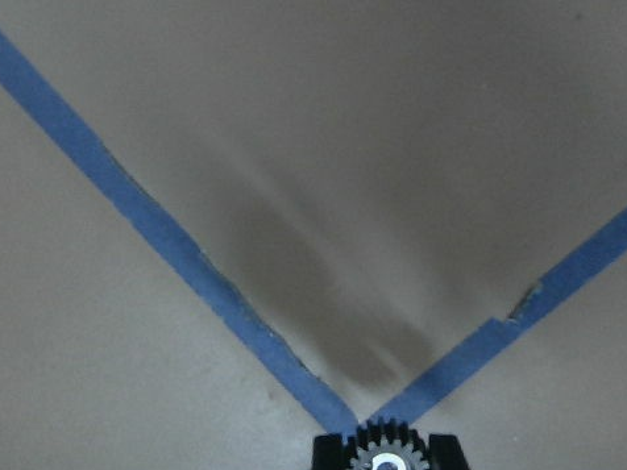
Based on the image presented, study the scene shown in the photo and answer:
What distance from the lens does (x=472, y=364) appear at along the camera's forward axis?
17.6 cm

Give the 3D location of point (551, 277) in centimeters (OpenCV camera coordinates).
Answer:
(6.7, 1.2, 17.1)

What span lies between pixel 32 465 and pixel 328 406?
0.301 feet

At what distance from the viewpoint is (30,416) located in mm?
184

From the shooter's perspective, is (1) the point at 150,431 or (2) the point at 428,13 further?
(1) the point at 150,431

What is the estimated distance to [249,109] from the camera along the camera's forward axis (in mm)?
168

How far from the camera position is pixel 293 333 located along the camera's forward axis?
17.7 cm

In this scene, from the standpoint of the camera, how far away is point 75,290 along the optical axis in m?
0.18

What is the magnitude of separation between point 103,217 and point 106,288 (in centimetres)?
2.0

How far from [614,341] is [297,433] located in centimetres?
9.7

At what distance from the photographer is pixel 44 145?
0.17 metres

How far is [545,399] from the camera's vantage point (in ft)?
0.58

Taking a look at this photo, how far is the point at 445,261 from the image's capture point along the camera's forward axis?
0.563 ft

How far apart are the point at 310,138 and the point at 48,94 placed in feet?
0.23

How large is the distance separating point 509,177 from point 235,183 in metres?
0.08

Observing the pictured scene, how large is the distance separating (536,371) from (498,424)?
0.02m

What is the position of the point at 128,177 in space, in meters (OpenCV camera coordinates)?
(-0.051, -0.016, 0.172)

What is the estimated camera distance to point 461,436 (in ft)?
0.59

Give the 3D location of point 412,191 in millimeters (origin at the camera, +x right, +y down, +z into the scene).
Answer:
(28, -12, 169)
